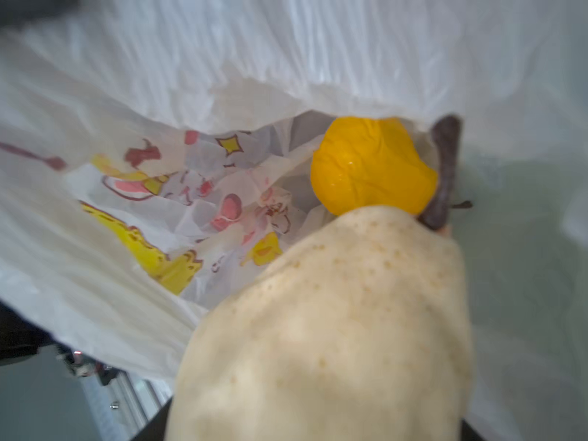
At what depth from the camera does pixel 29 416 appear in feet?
1.51

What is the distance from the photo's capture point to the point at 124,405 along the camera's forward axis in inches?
13.74

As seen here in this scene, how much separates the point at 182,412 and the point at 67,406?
53.7cm

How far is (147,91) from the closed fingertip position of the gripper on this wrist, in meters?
0.09

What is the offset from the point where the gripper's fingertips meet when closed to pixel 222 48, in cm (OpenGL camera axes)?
(-1.7, 7.9, 5.1)

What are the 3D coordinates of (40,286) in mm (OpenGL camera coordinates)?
(-81, -20, -83)

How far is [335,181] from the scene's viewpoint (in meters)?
0.16

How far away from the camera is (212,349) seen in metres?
0.07

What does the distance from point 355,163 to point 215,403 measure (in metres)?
0.13

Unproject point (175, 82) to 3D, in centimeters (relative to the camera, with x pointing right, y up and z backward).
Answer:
(-2.3, 2.5, -5.0)

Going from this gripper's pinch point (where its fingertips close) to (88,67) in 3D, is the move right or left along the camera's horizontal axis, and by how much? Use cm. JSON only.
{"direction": "left", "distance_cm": 4.3}

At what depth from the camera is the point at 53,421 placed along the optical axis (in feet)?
1.39

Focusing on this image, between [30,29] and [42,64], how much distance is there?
1.0cm

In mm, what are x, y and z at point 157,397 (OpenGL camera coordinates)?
(-174, -212, -325)

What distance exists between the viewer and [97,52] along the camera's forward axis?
4.6 cm

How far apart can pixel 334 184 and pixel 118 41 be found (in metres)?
0.12

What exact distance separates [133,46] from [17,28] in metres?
0.02

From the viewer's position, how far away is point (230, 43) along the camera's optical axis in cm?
4.3

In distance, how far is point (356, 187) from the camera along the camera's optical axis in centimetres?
15.0

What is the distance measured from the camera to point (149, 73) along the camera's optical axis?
49mm

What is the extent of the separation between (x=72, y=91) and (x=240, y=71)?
41 mm
